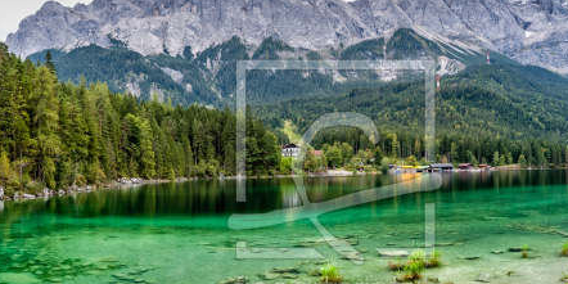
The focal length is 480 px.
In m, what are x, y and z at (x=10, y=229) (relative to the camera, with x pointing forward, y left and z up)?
(34.50, 18.27, -6.04)

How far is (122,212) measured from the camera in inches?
1809

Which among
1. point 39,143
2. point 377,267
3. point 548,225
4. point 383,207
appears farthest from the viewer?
point 39,143

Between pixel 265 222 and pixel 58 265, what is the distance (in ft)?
57.1

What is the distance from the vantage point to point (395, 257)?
21.3 metres

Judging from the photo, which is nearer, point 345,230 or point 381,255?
point 381,255

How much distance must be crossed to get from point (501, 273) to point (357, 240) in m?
10.8

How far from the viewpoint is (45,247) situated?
27.0 m

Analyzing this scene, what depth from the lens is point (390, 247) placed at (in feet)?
80.5

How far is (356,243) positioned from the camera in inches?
1035

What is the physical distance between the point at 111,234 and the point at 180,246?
7449 millimetres

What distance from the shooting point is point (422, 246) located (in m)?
24.3

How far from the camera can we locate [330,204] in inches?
2060

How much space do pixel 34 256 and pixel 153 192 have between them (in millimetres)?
51220

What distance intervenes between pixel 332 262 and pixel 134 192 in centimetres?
6141

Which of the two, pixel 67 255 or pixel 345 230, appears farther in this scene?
pixel 345 230

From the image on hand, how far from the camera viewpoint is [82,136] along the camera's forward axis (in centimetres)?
7917

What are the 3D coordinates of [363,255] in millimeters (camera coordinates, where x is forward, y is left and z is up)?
(22599, -3850, -5453)

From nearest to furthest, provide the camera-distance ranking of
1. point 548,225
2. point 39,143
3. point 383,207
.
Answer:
1. point 548,225
2. point 383,207
3. point 39,143

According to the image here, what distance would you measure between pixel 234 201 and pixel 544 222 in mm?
36546

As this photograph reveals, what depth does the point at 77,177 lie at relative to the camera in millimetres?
78842

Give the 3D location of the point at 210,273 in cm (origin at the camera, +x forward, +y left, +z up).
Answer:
(1968, 293, -536)

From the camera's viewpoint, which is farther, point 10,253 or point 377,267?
point 10,253
